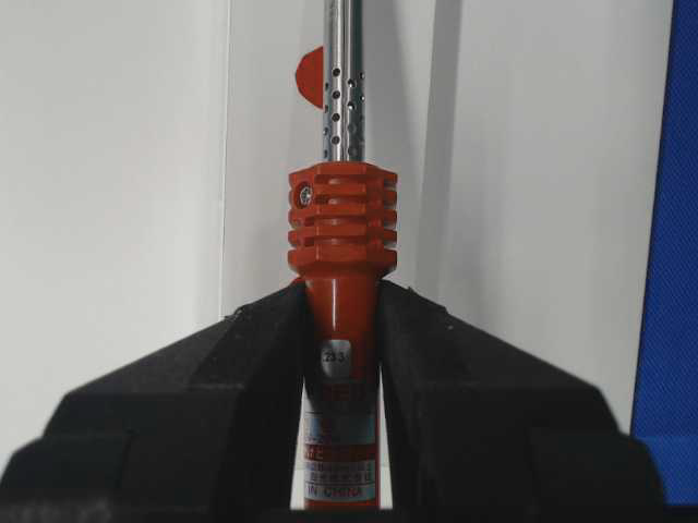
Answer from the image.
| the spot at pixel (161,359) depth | 9.4 cm. |
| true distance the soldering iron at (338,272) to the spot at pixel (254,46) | 7.8 cm. |
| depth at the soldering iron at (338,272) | 14.8 cm. |
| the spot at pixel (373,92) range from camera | 19.7 cm. |
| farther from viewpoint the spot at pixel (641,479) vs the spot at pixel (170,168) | The spot at pixel (170,168). |
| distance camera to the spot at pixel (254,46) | 19.0 cm. |
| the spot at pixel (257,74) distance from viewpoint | 19.2 cm. |
